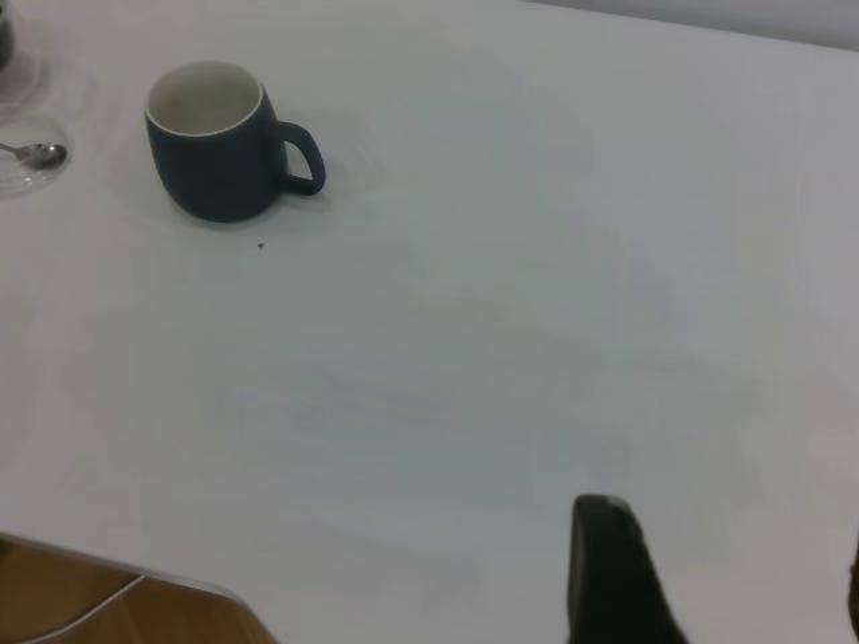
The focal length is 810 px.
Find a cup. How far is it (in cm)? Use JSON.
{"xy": [216, 130], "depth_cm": 55.8}
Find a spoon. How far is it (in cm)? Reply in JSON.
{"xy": [43, 154], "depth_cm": 64.0}
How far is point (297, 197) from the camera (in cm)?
61.1
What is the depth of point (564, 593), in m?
0.451
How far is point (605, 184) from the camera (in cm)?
60.6
